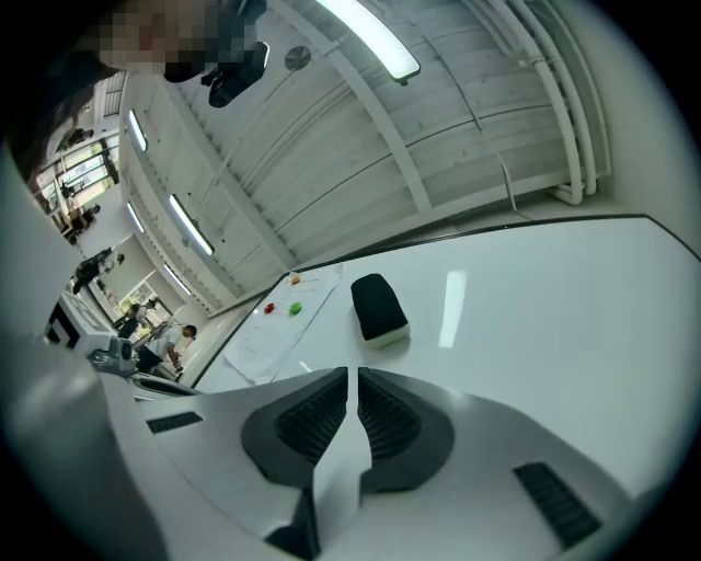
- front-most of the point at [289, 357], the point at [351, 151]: the point at [289, 357]
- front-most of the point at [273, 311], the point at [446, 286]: the point at [446, 286]
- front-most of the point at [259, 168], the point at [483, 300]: the point at [483, 300]
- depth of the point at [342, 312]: 0.264 metres
